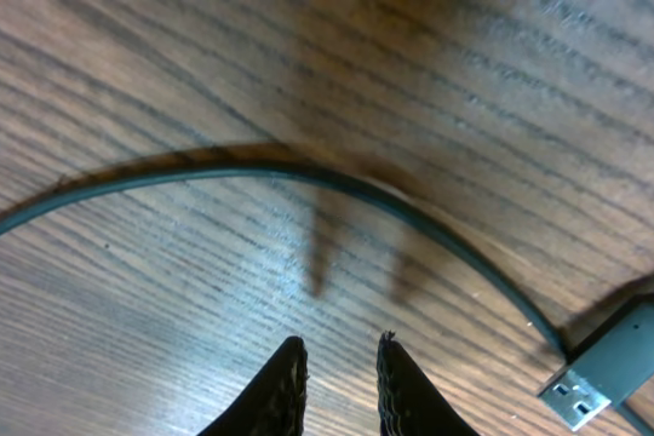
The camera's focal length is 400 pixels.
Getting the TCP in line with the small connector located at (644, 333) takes 2.8 inches right and 0.3 inches up.
